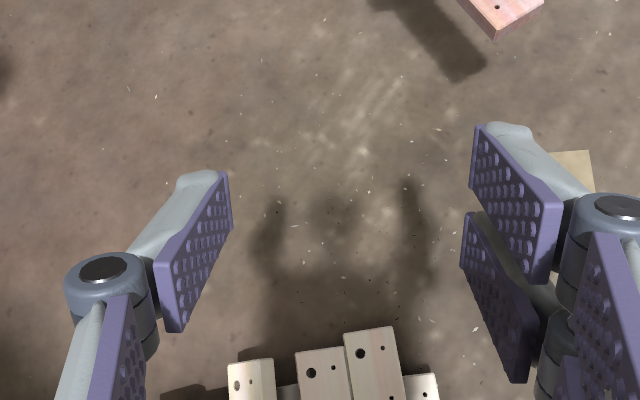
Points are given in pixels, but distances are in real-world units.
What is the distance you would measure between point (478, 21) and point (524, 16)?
22 mm

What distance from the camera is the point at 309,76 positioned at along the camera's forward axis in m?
0.37

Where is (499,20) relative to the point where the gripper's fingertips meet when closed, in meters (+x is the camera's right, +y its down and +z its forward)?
(0.080, -0.094, 0.115)

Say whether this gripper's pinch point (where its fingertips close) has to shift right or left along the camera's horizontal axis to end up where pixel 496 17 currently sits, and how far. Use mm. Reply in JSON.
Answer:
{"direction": "right", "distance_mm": 79}

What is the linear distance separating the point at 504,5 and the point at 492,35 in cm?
1.5

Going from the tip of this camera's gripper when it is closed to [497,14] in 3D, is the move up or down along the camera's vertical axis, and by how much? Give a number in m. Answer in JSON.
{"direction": "up", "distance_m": 0.097}

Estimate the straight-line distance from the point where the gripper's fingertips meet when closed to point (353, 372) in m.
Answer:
0.17

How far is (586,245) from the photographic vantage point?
0.09m

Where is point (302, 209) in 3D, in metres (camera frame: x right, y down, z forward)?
(-0.012, 0.006, 0.340)

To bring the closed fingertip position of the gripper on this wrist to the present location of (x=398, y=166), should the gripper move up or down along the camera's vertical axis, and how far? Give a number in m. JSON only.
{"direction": "up", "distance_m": 0.029}

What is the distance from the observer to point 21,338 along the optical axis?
0.34 meters

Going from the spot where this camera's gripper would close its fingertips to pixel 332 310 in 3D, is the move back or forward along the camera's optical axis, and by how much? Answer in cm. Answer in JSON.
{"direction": "forward", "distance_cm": 18.6}

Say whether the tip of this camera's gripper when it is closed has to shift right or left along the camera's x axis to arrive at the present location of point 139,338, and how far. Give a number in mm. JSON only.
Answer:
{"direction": "left", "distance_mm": 41}

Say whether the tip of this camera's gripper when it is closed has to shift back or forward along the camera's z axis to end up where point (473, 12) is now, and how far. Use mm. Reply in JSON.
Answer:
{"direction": "forward", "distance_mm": 124}

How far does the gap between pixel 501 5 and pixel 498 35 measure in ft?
0.05

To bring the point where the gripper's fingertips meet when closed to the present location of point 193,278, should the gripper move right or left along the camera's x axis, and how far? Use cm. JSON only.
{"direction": "left", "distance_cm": 3.5}

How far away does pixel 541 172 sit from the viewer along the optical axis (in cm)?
10.1

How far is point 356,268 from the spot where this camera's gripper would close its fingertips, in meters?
0.20

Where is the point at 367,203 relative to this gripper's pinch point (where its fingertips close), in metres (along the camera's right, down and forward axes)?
(0.025, -0.004, 0.205)

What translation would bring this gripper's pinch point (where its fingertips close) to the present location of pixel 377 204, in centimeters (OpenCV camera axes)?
(3.1, -0.4, 20.4)
